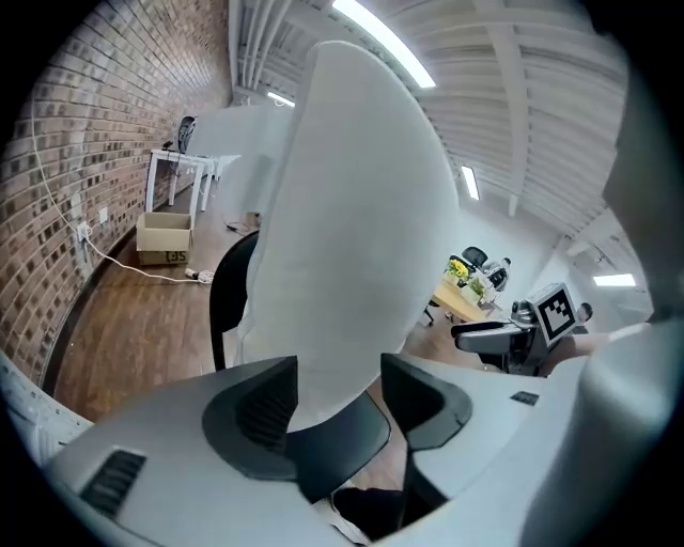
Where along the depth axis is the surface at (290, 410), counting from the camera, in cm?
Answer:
7.7 cm.
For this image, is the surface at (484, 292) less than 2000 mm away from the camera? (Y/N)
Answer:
Y.
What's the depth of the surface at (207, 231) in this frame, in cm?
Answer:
152.8 cm.
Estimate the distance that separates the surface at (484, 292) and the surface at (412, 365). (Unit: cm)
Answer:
117.5 cm.
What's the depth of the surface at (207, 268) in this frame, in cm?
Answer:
109.2 cm.
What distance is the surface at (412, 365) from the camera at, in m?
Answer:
0.069 m.
